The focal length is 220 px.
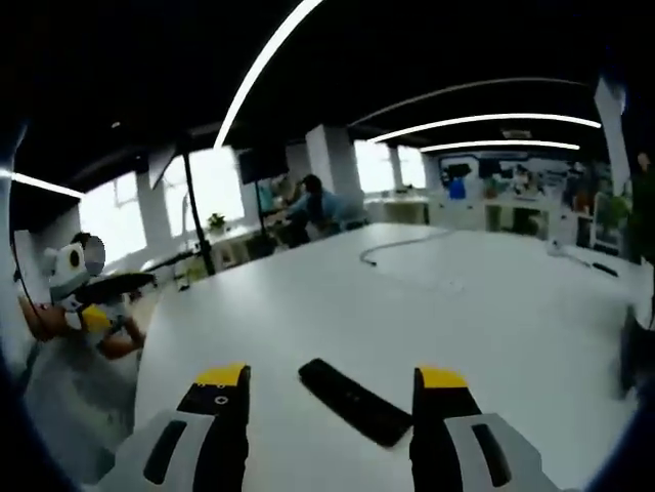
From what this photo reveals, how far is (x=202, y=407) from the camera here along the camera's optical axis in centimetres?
6.0

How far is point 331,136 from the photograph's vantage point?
331.6cm

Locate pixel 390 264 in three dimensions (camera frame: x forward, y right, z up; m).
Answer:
(0.579, 0.168, -0.004)

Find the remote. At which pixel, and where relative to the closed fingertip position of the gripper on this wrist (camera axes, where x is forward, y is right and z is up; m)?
[354, 400], offset (0.061, 0.014, -0.084)

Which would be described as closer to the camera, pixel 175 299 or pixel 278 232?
pixel 175 299

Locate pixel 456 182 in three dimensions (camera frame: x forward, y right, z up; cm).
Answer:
(258.8, 184.3, 116.2)

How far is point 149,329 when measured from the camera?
390mm

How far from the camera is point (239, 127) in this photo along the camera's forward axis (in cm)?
297.0

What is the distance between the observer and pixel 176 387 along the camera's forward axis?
0.732 ft

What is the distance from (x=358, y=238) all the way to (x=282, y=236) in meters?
1.518

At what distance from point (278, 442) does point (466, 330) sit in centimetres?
28.5

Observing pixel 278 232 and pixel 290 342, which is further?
pixel 278 232

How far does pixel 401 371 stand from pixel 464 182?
3.163 metres

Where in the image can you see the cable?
[392, 245]

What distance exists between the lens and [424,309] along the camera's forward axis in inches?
13.68

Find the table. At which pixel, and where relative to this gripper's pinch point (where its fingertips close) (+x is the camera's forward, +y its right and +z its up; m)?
(481,308), offset (0.176, 0.252, -0.022)

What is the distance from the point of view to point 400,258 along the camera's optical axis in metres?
0.613

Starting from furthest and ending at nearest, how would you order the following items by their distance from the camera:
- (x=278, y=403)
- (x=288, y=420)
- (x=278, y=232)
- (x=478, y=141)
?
(x=478, y=141) → (x=278, y=232) → (x=278, y=403) → (x=288, y=420)

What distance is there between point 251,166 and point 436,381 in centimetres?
200.8

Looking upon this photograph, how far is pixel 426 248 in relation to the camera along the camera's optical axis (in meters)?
0.665
